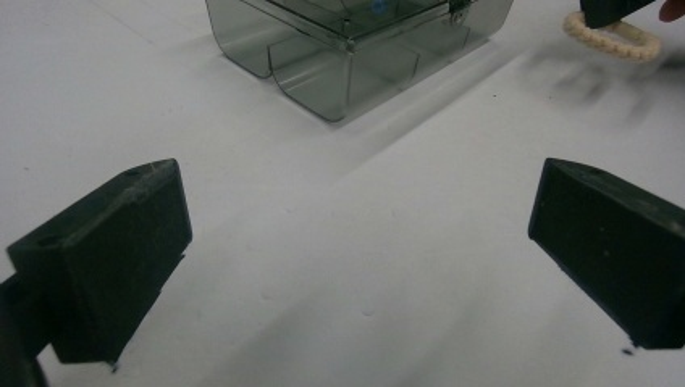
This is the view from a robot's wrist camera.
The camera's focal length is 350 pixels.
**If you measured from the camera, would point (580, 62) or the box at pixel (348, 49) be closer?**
The box at pixel (348, 49)

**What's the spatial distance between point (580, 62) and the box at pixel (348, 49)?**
About 21.3 centimeters

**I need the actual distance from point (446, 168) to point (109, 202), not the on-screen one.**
About 14.9 centimeters

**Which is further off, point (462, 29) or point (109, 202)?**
Point (462, 29)

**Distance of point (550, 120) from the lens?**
About 21.2 centimeters

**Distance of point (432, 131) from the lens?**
About 19.6 centimeters

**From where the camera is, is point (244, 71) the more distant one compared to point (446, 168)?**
Yes

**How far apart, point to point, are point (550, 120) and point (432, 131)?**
About 7.8 centimeters

